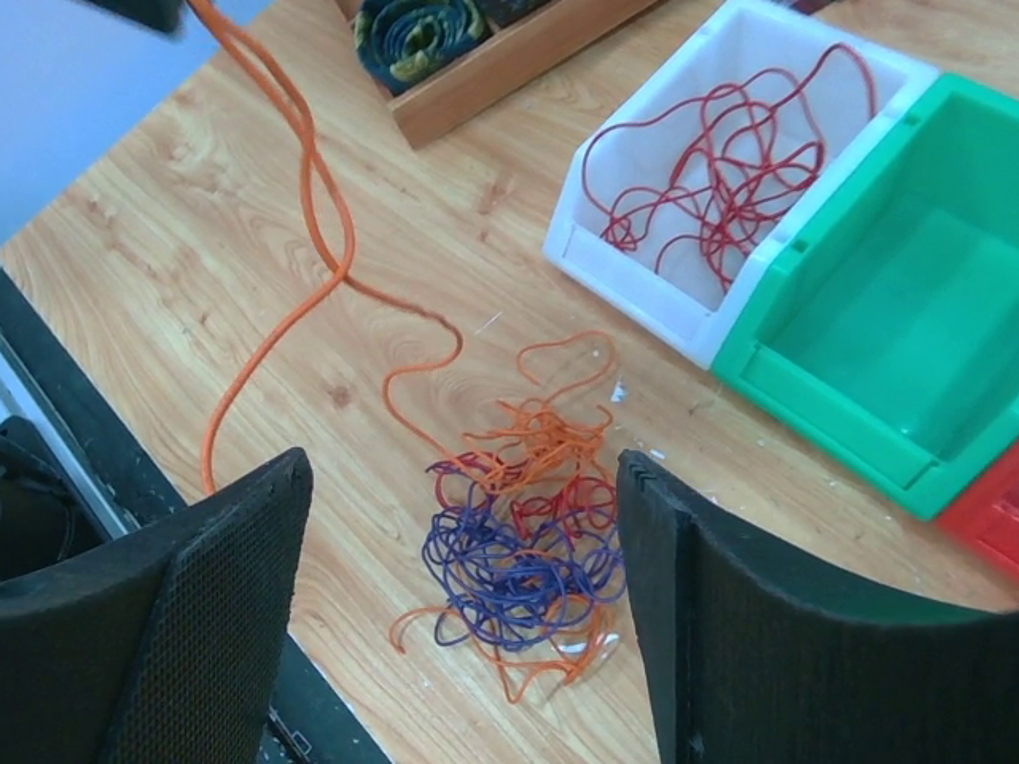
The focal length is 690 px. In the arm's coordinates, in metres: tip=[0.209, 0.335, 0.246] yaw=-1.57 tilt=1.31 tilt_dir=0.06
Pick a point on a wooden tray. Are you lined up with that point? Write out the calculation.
Wooden tray: at (556, 35)
Where the gripper would land if it went straight down: (578, 601)
Error right in the image ≈ 0.007 m (as if seen from straight overhead; perspective puts the point's pixel left of the landing spot)
Error up in the image ≈ 0.368 m
Image right, in the arm's axes = (cos(yaw), sin(yaw)) = (cos(-1.57), sin(-1.57)) = (0.001, -1.000)
Image up, in the arm's axes = (-sin(yaw), cos(yaw)) = (1.000, 0.001)
Move = error right × image right + error up × image up = 0.007 × (0.001, -1.000) + 0.368 × (1.000, 0.001) = (0.368, -0.007) m
Target = tip + move = (0.209, 0.335) + (0.368, -0.007) = (0.577, 0.328) m
Distance to move = √(0.368² + (-0.007)²) = 0.368 m
Lined up (within 0.02 m)? 0.368 ≥ 0.02, so no
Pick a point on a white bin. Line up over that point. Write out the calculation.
White bin: at (753, 38)
Where the gripper would land if it went straight down: (578, 601)
Error right in the image ≈ 0.122 m
Error up in the image ≈ 0.293 m
Image right, in the arm's axes = (cos(yaw), sin(yaw)) = (cos(-1.57), sin(-1.57)) = (0.001, -1.000)
Image up, in the arm's axes = (-sin(yaw), cos(yaw)) = (1.000, 0.001)
Move = error right × image right + error up × image up = 0.122 × (0.001, -1.000) + 0.293 × (1.000, 0.001) = (0.293, -0.122) m
Target = tip + move = (0.209, 0.335) + (0.293, -0.122) = (0.502, 0.213) m
Distance to move = √(0.293² + (-0.122)²) = 0.317 m
Lined up before the move (within 0.02 m)? 0.317 ≥ 0.02, so no
